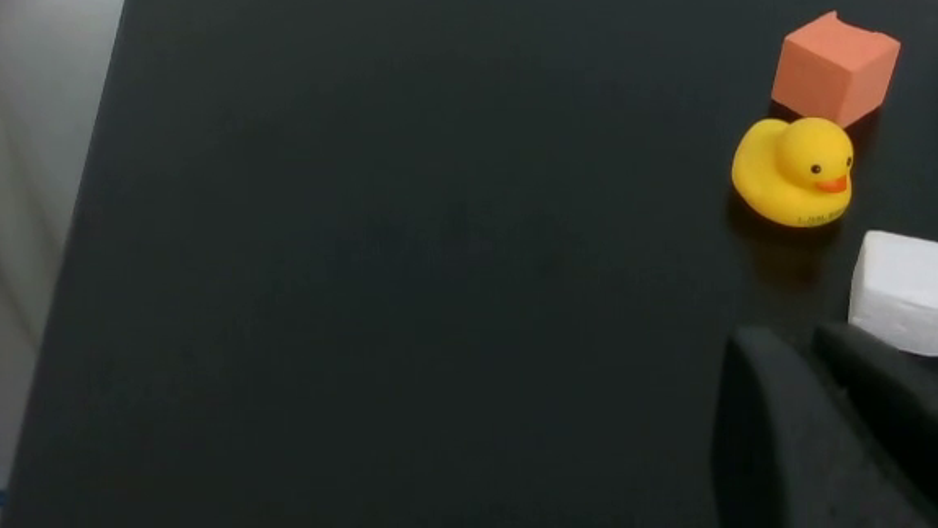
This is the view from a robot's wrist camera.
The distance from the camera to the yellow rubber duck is 41.9 centimetres.
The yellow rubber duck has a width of 4.8 centimetres.
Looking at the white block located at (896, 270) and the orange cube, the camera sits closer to the white block.
